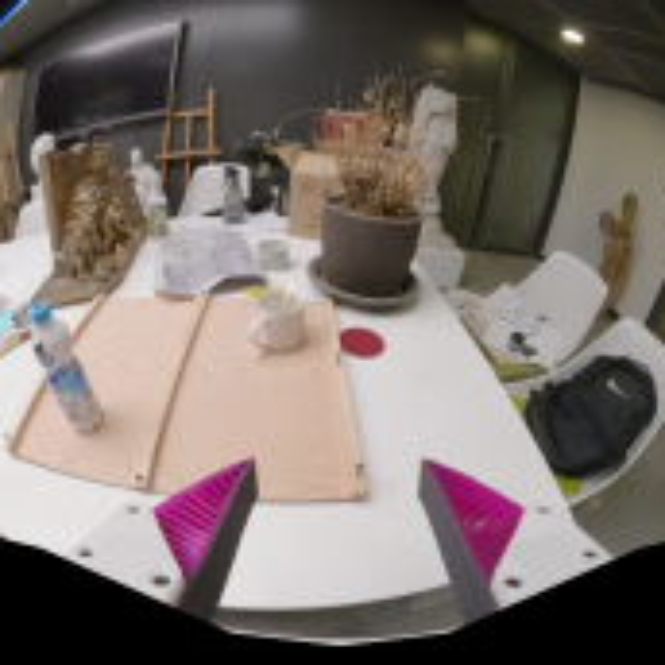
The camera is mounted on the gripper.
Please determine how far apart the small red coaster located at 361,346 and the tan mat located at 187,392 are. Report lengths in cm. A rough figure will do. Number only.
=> 32
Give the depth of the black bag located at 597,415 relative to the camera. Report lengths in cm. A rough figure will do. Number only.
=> 70
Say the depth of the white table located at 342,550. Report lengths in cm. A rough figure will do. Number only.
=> 33
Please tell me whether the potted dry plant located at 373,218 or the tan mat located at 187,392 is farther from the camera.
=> potted dry plant
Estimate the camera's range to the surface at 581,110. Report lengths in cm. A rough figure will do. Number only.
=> 239
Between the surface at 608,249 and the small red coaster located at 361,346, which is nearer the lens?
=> small red coaster located at 361,346
